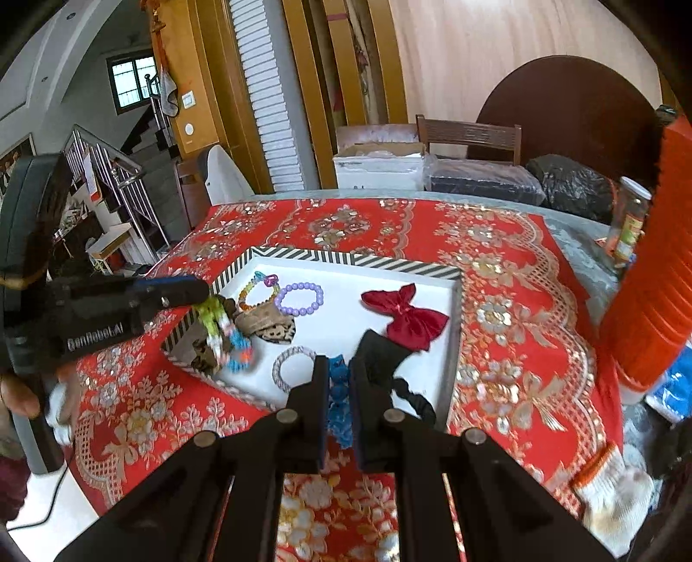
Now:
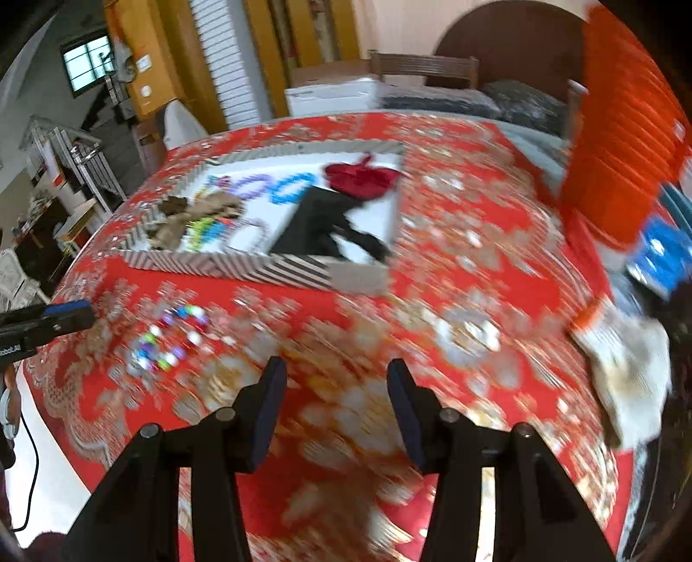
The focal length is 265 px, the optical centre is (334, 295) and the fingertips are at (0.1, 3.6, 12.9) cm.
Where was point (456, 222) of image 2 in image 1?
[500, 373]
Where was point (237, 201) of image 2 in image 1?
[286, 321]
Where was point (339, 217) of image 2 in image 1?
[394, 371]
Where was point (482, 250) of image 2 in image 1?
[518, 406]
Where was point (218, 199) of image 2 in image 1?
[267, 314]
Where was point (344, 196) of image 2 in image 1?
[399, 347]
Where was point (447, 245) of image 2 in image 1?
[488, 402]
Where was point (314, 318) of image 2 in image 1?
[364, 475]
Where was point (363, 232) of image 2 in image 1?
[416, 392]
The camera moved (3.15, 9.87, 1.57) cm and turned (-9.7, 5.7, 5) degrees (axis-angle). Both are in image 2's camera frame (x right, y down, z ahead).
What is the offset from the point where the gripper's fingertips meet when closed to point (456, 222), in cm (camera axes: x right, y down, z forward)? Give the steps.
Same point in image 1: (500, 373)
Lens distortion: too large to triangulate
Depth by eye ≈ 23.6 cm
Right of the camera ≈ 12.1 cm
Down from the camera ≈ -7.3 cm
Offset = (right, down, depth) - fingertips = (12.1, -7.3, 23.6) - (0.1, 3.6, 12.9) = (12.0, -10.9, 10.7) cm
Would the fingertips close on that exact spot? no
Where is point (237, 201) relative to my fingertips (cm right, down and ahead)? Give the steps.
Same point in image 1: (286, 321)
Lens distortion: too large to triangulate
Depth by eye ≈ 29.8 cm
Right of the camera ≈ -12.0 cm
Down from the camera ≈ -11.7 cm
Offset = (right, down, depth) - fingertips = (-12.0, -11.7, 29.8) - (0.1, 3.6, 12.9) = (-12.1, -15.3, 16.9) cm
Would the fingertips close on that exact spot? no
